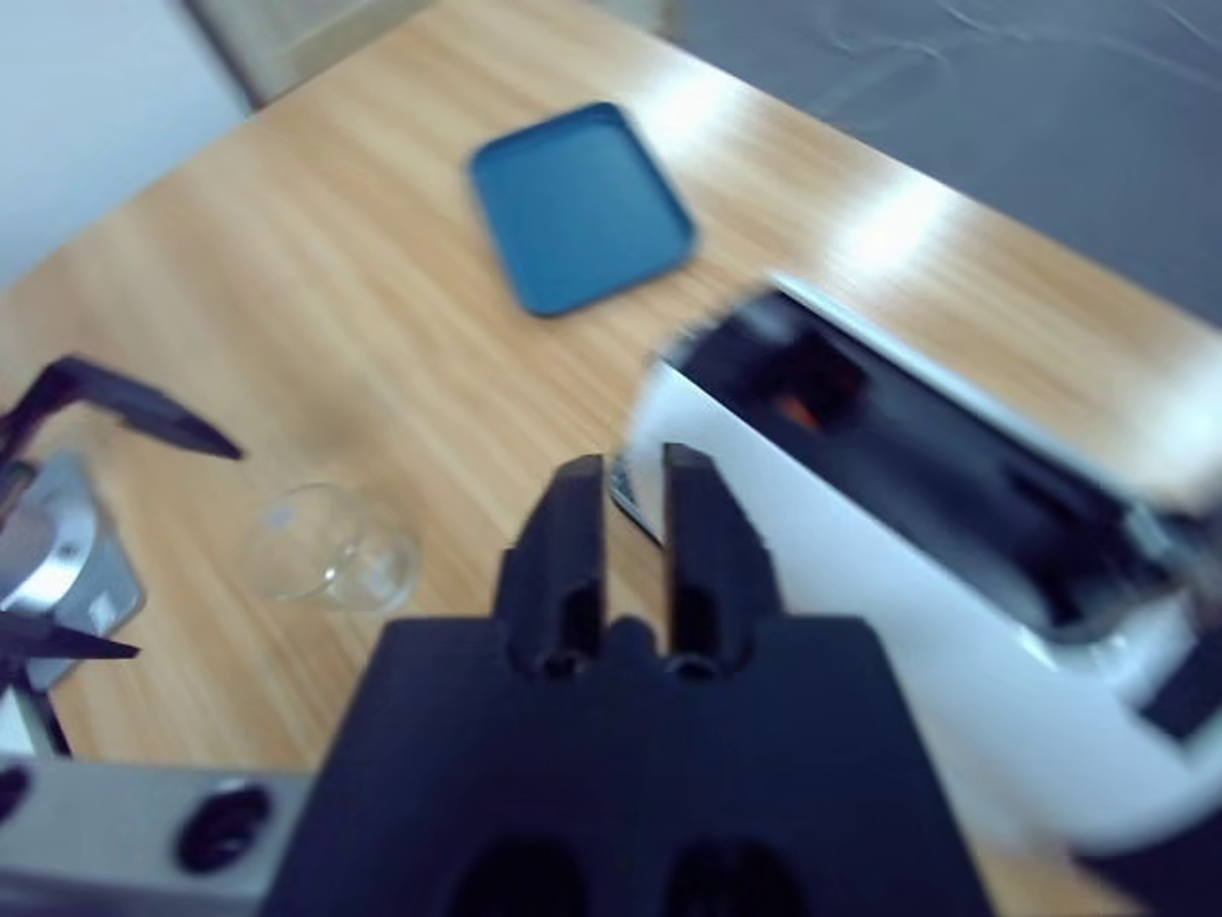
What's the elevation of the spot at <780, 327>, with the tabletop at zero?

Its height is 0.224 m.

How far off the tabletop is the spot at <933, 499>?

Its height is 0.227 m.

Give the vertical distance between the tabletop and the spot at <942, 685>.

It's 0.203 m up.

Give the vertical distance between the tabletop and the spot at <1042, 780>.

Its height is 0.199 m.

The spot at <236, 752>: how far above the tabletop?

It's 0.000 m up.

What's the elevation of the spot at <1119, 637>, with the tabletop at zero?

Its height is 0.228 m.

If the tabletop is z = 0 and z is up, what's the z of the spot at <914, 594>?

It's 0.216 m up.

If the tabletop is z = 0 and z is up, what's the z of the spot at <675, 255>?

Its height is 0.000 m.

